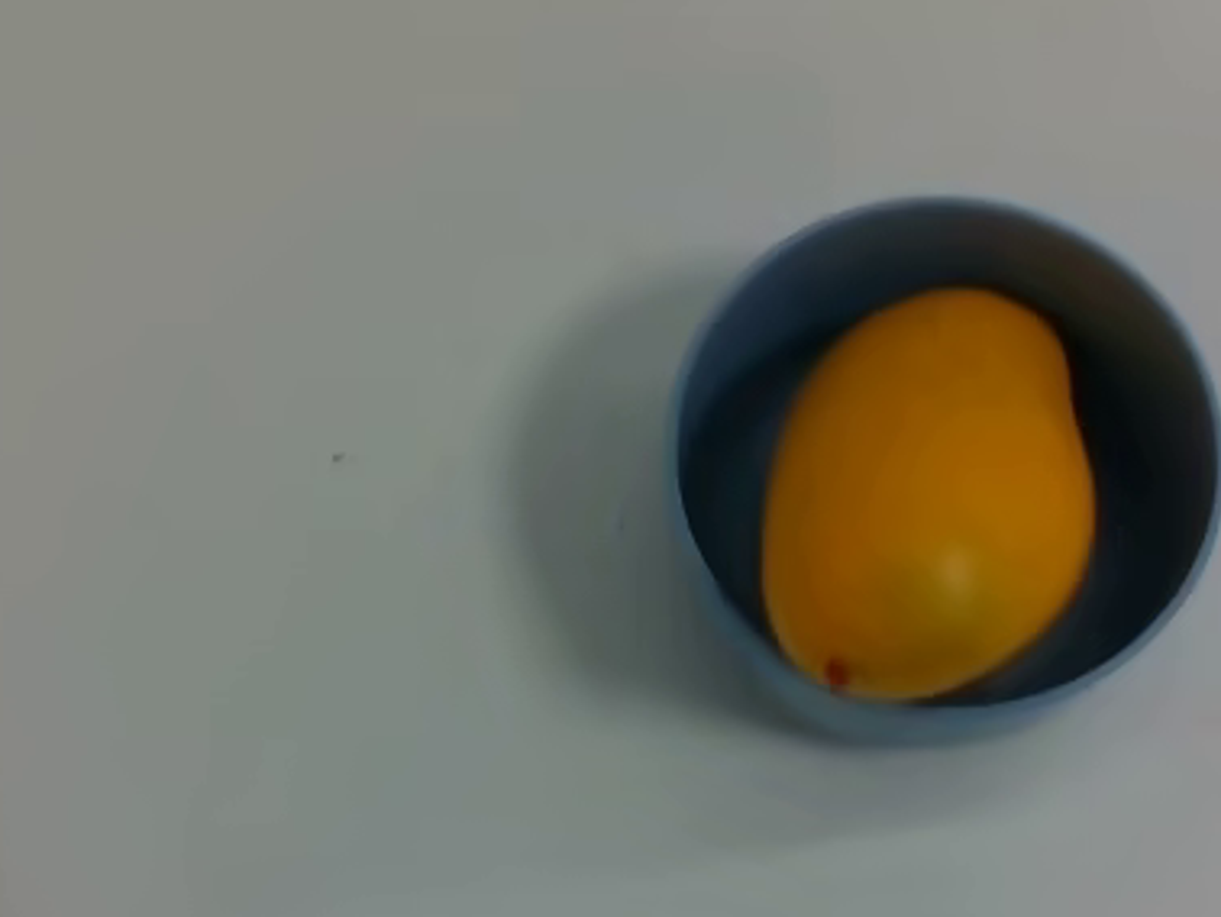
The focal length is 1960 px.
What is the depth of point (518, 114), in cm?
48.1
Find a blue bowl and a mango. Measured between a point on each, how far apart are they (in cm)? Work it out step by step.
Blue bowl: pixel (1145, 392), depth ≈ 42.0 cm
Mango: pixel (928, 531), depth ≈ 36.5 cm
Gap in the image plane ≈ 6.4 cm
Depth gap = 42.0 - 36.5 = 5.5 cm
Distance = √(gap in the image plane² + depth gap²) = √(6.4² + 5.5²) = 8.4 cm
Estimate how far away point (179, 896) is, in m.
0.427
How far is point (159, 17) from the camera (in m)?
0.487
